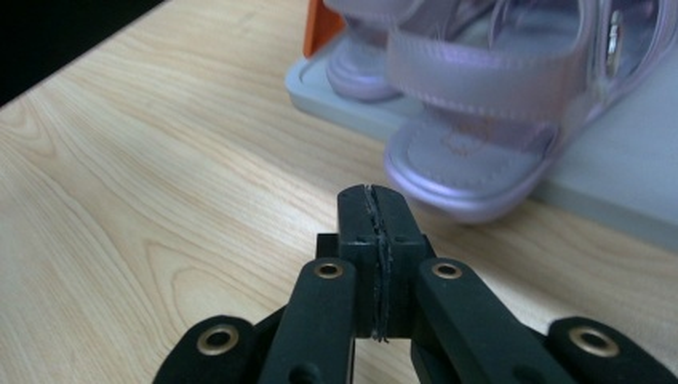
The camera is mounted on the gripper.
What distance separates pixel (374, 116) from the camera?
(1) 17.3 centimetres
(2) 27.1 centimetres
1
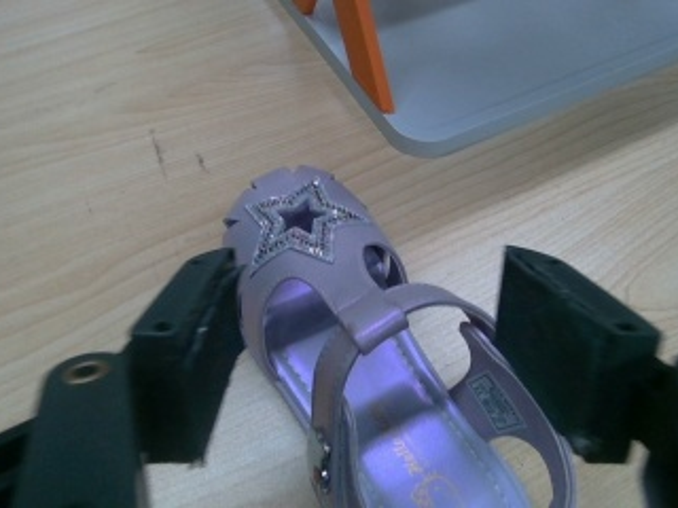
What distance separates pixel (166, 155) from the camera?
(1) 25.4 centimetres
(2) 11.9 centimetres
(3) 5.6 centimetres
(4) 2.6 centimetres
1
